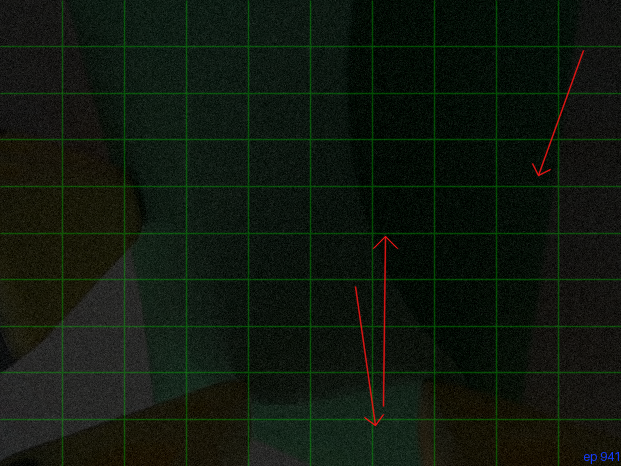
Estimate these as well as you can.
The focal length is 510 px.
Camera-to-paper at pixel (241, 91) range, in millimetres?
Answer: 92
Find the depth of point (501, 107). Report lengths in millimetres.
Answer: 68
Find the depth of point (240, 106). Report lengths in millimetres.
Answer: 93
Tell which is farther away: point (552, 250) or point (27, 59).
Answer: point (27, 59)
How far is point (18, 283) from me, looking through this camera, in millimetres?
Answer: 95
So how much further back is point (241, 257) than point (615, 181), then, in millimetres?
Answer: 47
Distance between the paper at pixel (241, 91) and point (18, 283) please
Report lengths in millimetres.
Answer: 53
